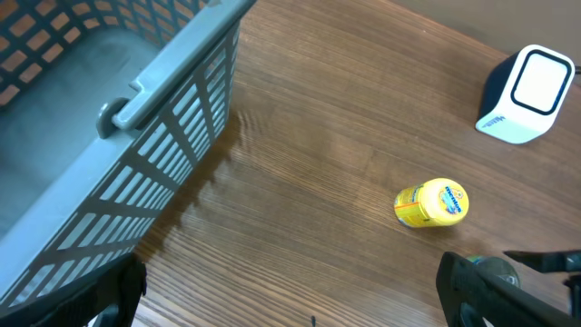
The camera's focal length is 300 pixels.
### Estimate how much forward motion is left before the fingertips draw even with the basket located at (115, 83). Answer in a sentence.
Projected onto the approach axis, the distance from the fingertips to the basket comes to 33.5cm.

### For alignment with the basket, what lateral step should the arm take? Answer in a sentence.
Measured sideways from the fingers, the position of the basket is 23.9cm left.

